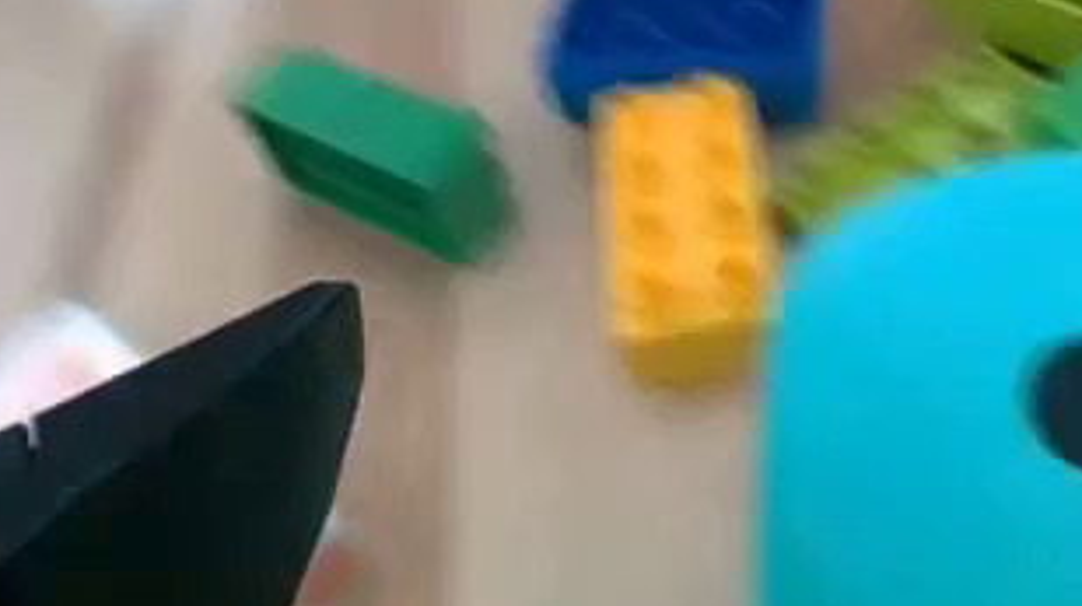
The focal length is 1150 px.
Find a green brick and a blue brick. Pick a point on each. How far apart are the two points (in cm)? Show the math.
Green brick: at (379, 152), depth ≈ 24.3 cm
Blue brick: at (653, 29), depth ≈ 26.8 cm
Offset in the image plane ≈ 6.4 cm
Depth offset = 26.8 - 24.3 = 2.5 cm
Total distance = √(offset in the image plane² + depth offset²) = √(6.4² + 2.5²) = 6.9 cm
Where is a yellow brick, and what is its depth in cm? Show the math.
Pixel: (691, 257)
Edges: (602, 238), (767, 225)
Apparent size = √((767 - 602)² + (238 - 225)²) = 166 px
Actual size ≈ 3.3 cm
Distance from the camera = focal length · actual size / apparent size = 1150 · 3.3 / 166 = 22.9 cm
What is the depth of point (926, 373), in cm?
12.7
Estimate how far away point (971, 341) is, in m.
0.13
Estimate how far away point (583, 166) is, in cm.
27.2
